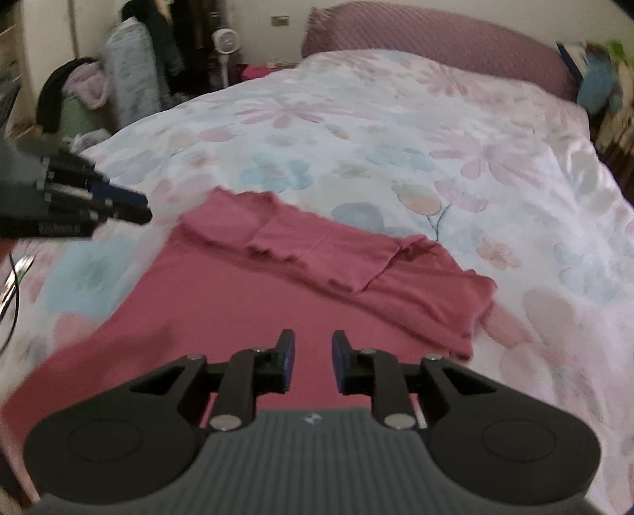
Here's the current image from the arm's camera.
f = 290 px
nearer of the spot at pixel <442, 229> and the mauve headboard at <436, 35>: the spot at pixel <442, 229>
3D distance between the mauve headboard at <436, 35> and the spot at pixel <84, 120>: 230 centimeters
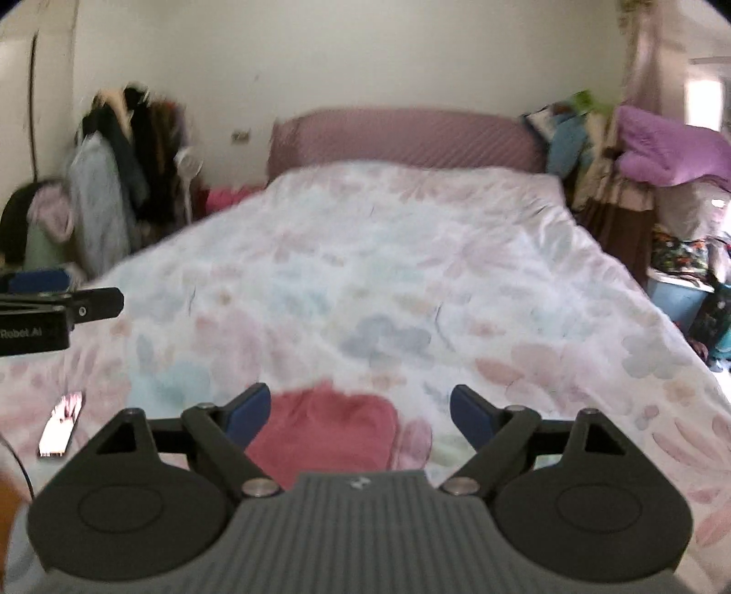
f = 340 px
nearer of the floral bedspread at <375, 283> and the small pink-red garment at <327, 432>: the small pink-red garment
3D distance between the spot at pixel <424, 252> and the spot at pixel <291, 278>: 41 centimeters
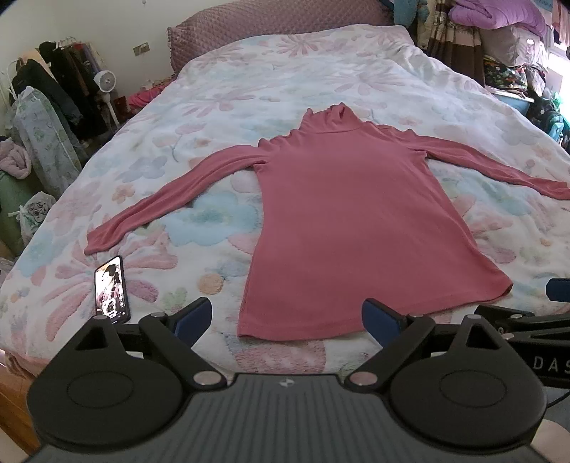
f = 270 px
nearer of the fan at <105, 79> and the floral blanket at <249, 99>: the floral blanket
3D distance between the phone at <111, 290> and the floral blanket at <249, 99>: 85 centimeters
